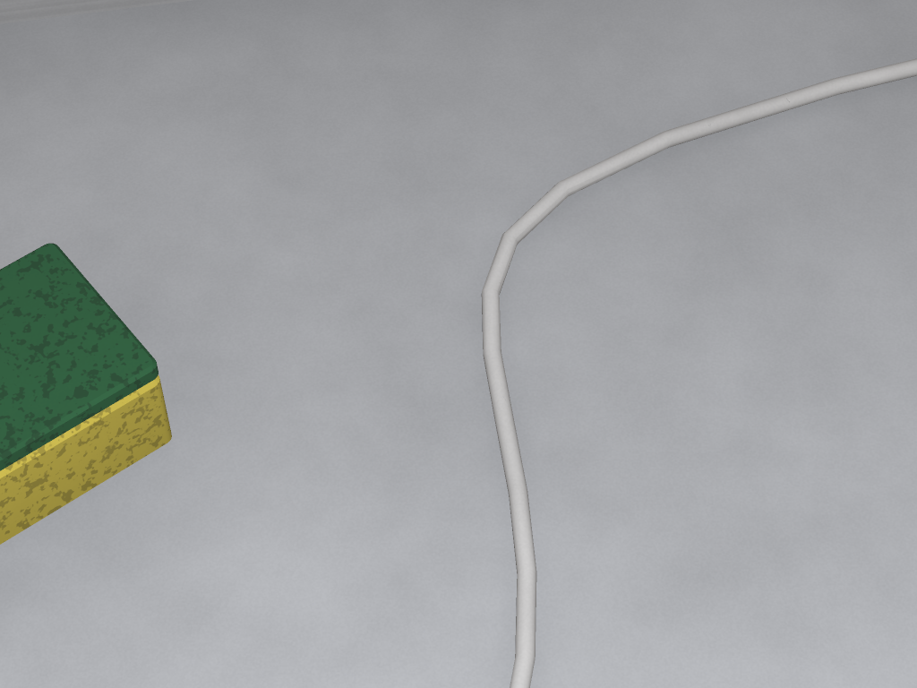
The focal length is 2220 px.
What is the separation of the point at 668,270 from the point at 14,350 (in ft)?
0.632

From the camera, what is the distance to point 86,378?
591 millimetres

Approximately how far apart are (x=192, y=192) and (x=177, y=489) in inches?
4.26

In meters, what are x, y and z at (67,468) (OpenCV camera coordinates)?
(-0.105, 0.034, 0.599)

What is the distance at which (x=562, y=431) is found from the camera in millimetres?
624

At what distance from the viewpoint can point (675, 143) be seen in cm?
68.5

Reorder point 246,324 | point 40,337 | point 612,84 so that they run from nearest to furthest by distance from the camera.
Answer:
1. point 40,337
2. point 246,324
3. point 612,84

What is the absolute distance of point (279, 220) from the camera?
67.2 cm

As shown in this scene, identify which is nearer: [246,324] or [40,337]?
[40,337]

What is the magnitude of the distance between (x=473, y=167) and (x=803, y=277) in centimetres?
10.7

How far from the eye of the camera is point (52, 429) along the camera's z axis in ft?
1.912

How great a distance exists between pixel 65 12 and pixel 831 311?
268mm

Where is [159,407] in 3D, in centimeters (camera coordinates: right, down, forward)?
(-8.2, 1.7, 60.7)

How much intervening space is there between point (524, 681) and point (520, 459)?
2.74 inches

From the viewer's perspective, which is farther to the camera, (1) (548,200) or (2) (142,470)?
(1) (548,200)

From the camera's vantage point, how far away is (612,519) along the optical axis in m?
0.606

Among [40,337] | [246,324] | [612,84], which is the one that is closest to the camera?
[40,337]

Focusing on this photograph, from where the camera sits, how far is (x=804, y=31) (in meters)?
0.716

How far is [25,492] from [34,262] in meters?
0.066

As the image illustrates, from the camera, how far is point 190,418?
2.062 ft

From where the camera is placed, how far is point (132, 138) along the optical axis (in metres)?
0.693

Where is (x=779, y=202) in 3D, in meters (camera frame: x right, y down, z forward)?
(0.097, -0.043, 0.673)
